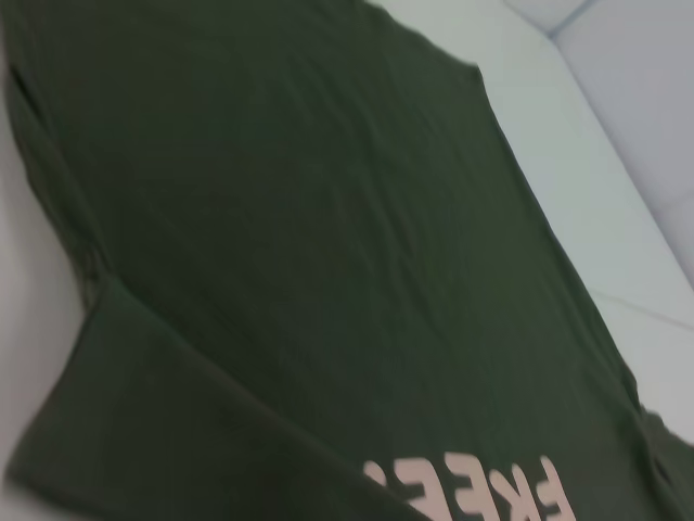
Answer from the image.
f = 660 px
1. Depth order question: does point x=243, y=27 come after point x=677, y=211 going away from the camera?
No
2. Please tell me the depth of point x=203, y=85 as seen from the camera.
0.40 meters
3. Which one is deeper in the image, point x=582, y=289 or point x=93, y=147?
Point x=582, y=289
4. Depth of point x=47, y=430 from the viewer?
0.23 meters
5. Length of the straight line joining point x=203, y=85 and point x=243, y=27?
0.09 meters
6. How far would I have to move to get from point x=677, y=211 to point x=47, y=430 in a straight line?
0.89 meters
